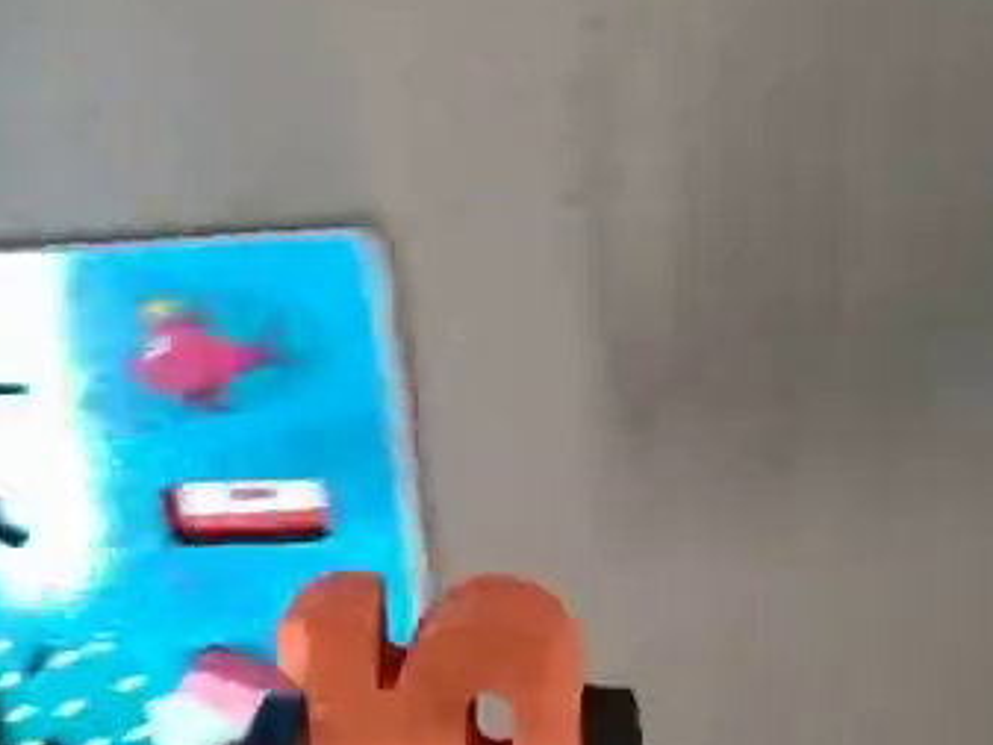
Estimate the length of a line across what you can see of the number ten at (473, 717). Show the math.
Real span ≈ 3.5 cm
Edges: (309, 714), (583, 720)
Apparent span = √((583 - 309)² + (720 - 714)²) = 274 px
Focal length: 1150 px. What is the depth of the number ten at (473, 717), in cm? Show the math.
Depth = focal length × real span / apparent span = 1150 × 3.5 / 274 = 14.7 cm
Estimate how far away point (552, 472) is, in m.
0.211
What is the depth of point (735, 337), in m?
0.200
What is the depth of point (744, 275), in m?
0.196
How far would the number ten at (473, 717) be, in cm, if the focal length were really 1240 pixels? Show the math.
Depth = focal length × real span / apparent span = 1240 × 3.5 / 274 = 15.8 cm
